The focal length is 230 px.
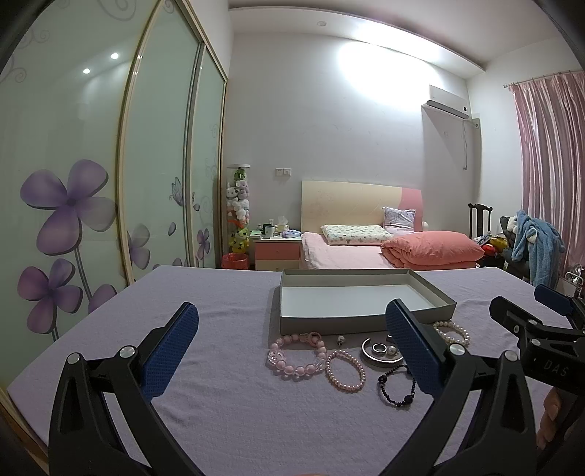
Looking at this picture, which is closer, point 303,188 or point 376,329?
point 376,329

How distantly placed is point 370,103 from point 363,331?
8.732 ft

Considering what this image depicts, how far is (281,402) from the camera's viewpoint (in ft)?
0.64

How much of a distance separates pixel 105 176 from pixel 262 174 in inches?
71.51

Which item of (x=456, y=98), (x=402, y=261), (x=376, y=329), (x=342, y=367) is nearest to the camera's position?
(x=342, y=367)

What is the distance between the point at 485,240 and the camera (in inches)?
72.22

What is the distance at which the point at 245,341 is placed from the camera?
0.987ft

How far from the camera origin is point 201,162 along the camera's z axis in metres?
1.74

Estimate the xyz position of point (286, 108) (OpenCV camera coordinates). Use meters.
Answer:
(-0.067, -1.409, 2.189)

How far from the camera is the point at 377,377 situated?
0.23 meters

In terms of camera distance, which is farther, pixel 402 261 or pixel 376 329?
pixel 402 261

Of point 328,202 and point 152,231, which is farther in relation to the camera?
point 328,202

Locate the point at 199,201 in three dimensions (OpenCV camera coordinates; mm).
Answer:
(-770, -303, 1743)

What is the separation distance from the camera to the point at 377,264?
1516 mm

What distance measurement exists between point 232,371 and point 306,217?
2165 millimetres

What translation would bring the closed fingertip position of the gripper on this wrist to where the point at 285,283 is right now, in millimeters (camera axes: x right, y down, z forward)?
(-14, 67, 370)

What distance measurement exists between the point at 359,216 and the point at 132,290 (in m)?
2.27

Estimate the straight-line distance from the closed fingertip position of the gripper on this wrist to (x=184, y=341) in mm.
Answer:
67

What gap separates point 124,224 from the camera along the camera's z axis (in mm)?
750

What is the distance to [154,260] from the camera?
1.10m

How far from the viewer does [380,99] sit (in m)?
2.18

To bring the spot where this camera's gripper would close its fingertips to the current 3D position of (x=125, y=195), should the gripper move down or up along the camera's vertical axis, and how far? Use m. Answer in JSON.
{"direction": "up", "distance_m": 0.225}

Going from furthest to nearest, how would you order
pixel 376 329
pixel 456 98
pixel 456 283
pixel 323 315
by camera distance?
pixel 456 98
pixel 456 283
pixel 323 315
pixel 376 329

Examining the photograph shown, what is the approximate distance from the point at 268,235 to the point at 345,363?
6.441ft

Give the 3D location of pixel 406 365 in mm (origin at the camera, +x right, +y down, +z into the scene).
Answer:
(149, 168, 234)

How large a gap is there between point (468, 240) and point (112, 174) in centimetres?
209.7

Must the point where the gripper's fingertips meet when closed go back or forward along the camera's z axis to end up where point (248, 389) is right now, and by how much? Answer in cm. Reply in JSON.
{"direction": "forward", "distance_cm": 8.0}
